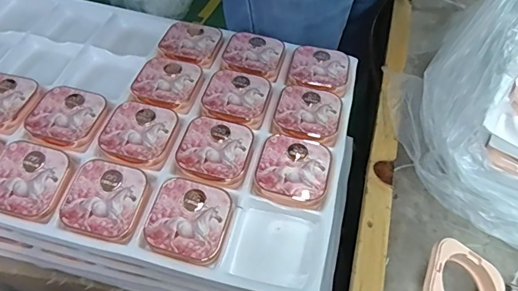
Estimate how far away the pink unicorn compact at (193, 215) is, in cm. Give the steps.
Edges: (201, 183), (175, 258)
Real size ≈ 8.0 cm
Apparent size = √((201 - 175)² + (258 - 183)²) = 79 px
Focal length ≈ 420 px
Depth = focal length × real size / apparent size = 420 × 8.0 / 79 = 42.5 cm
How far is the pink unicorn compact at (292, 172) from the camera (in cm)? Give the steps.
Edges: (257, 163), (329, 179)
Real size ≈ 8.0 cm
Apparent size = √((329 - 257)² + (179 - 163)²) = 74 px
Depth = focal length × real size / apparent size = 420 × 8.0 / 74 = 45.4 cm
